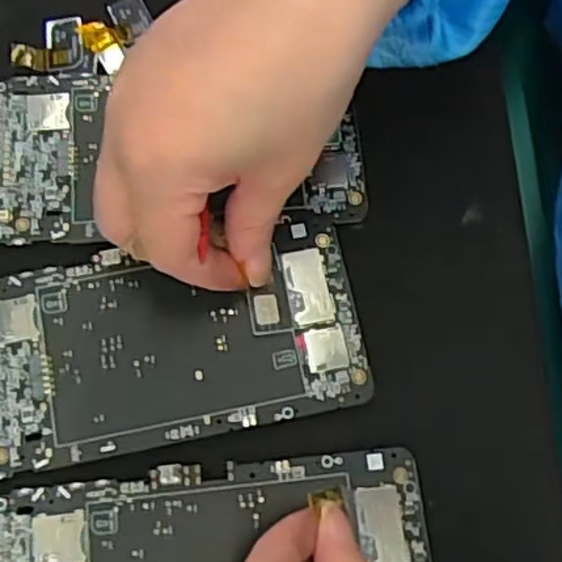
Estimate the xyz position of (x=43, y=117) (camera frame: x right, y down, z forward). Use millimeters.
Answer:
(-97, -67, 296)

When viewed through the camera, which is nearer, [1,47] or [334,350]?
[334,350]

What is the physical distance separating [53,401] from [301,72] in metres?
0.15

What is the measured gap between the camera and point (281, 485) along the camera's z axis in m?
0.27

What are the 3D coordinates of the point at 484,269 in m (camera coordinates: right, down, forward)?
(0.080, -0.005, 0.295)

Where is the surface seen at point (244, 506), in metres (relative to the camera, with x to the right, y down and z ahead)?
(-0.013, 0.078, 0.262)

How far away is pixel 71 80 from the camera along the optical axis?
0.30 metres

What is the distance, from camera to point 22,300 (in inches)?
10.83

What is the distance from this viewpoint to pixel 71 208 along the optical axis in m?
0.29

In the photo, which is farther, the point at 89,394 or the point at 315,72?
the point at 89,394

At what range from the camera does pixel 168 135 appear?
8.18 inches

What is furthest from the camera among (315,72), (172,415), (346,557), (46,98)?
(46,98)

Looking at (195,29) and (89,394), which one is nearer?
(195,29)

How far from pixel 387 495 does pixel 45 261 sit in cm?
15.2

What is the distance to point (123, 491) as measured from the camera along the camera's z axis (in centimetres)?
26.1

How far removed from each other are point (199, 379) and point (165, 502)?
0.04 meters

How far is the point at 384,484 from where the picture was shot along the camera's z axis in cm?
26.6

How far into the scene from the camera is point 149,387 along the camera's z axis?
27.0 cm

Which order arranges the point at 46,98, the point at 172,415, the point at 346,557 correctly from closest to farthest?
the point at 346,557, the point at 172,415, the point at 46,98

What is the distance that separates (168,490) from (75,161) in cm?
13.2

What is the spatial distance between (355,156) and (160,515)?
15.5 cm

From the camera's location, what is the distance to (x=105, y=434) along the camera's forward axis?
26.6 cm

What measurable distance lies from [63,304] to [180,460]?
0.237 ft
